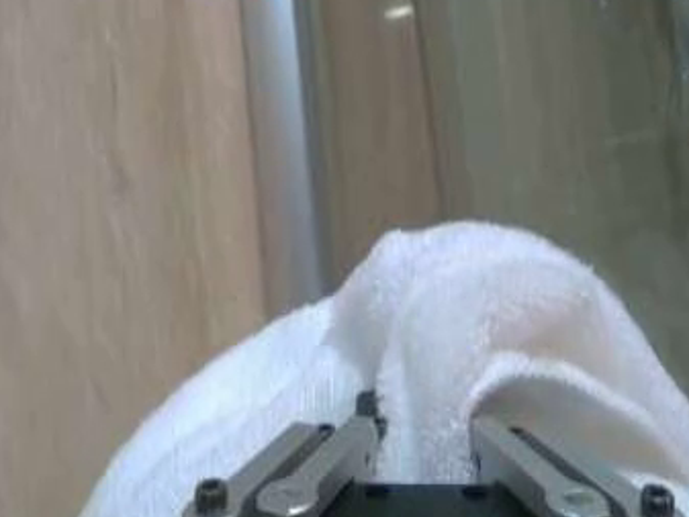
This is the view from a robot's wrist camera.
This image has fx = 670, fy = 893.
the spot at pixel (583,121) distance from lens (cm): 122.3
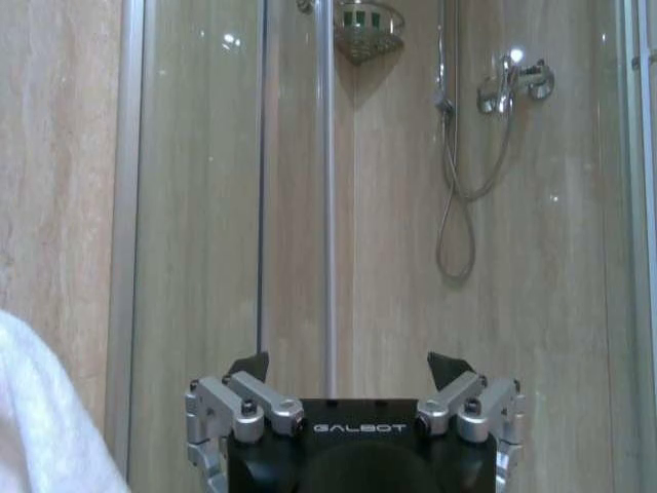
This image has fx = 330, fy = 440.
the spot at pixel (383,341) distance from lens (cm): 124.0
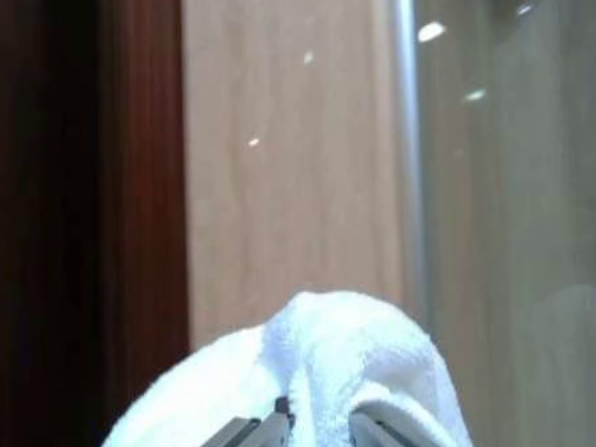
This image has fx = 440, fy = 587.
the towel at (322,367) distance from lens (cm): 19.3
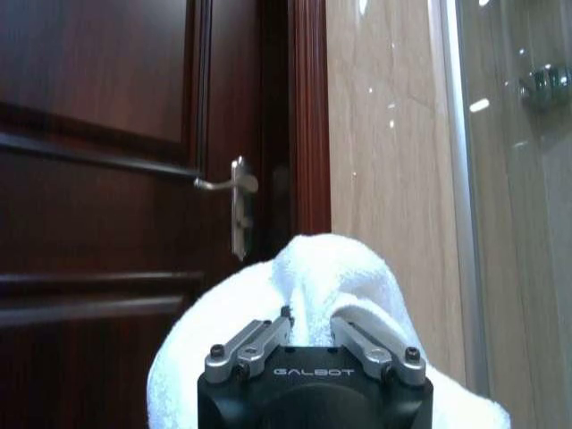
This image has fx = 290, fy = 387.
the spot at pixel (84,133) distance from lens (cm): 44.1
